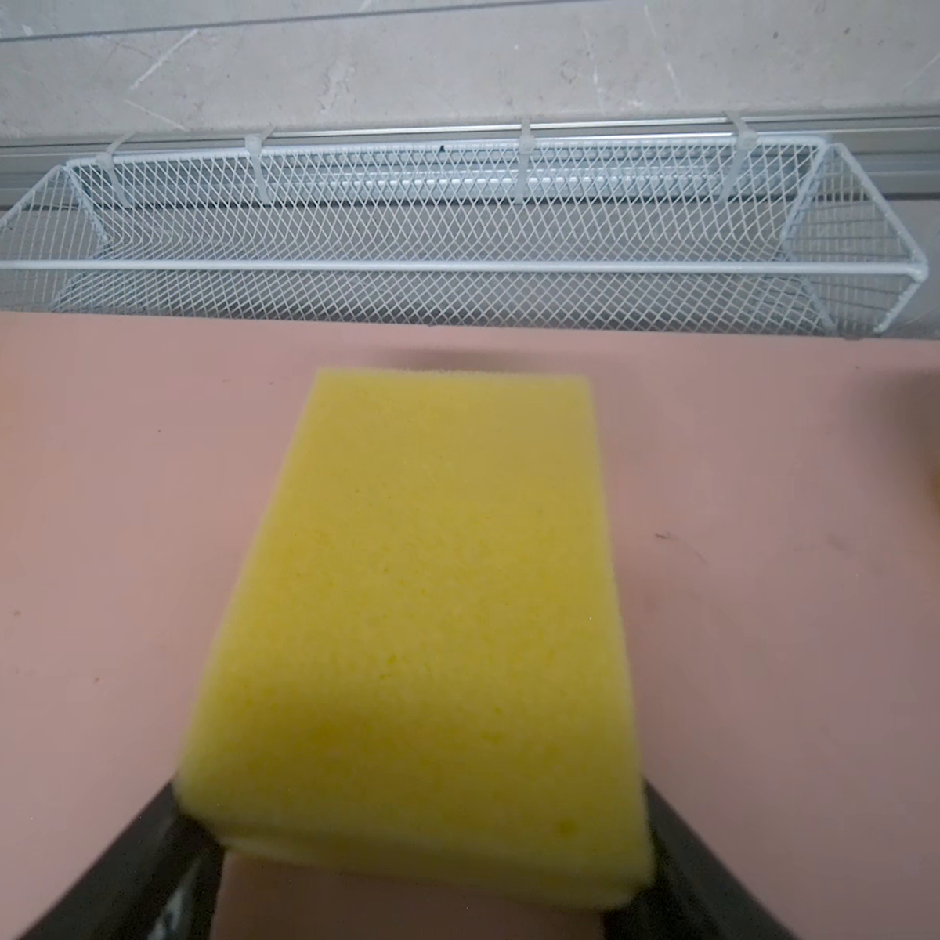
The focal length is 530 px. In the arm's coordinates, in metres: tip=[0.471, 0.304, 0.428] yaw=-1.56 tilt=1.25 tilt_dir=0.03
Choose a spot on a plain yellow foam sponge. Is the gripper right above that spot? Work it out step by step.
Plain yellow foam sponge: at (413, 735)
Going straight down, the gripper lands at: (418, 770)
Error right in the image ≈ 0.001 m
Error up in the image ≈ -0.005 m, after correcting for the viewing angle (in raw pixels, the point is above the landing spot)
Image right, in the arm's axes = (cos(yaw), sin(yaw)) = (cos(-1.56), sin(-1.56)) = (0.011, -1.000)
Image up, in the arm's axes = (-sin(yaw), cos(yaw)) = (1.000, 0.011)
Move = error right × image right + error up × image up = 0.001 × (0.011, -1.000) + (-0.005) × (1.000, 0.011) = (-0.005, -0.001) m
New position = tip + move = (0.471, 0.304) + (-0.005, -0.001) = (0.466, 0.303) m
Length of the move = √((-0.005)² + (-0.001)²) = 0.005 m
Lined up (within 0.02 m)? 0.005 < 0.02, so yes
